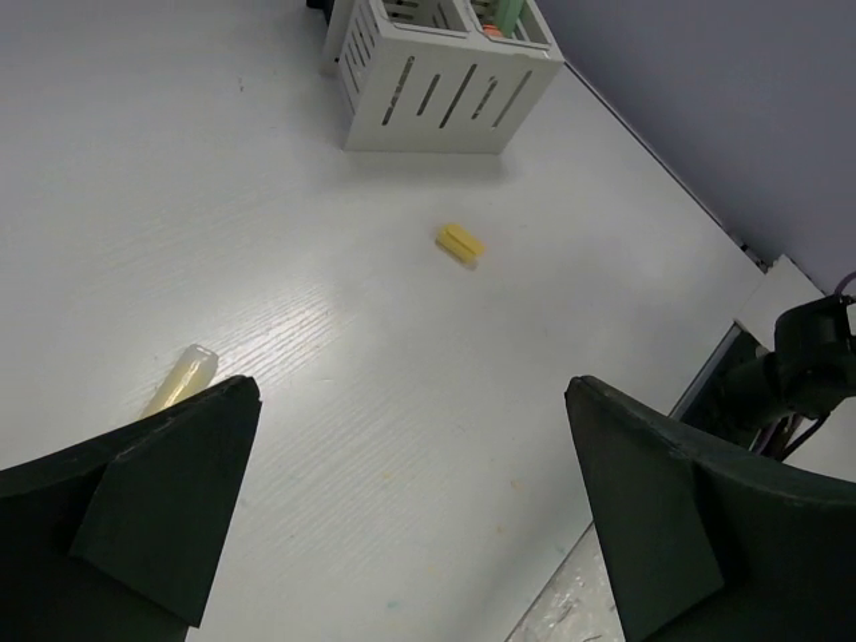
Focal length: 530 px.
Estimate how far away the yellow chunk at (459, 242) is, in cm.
50.6
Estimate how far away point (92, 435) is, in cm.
32.2
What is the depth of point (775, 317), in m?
0.649
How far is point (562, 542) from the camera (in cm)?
41.1
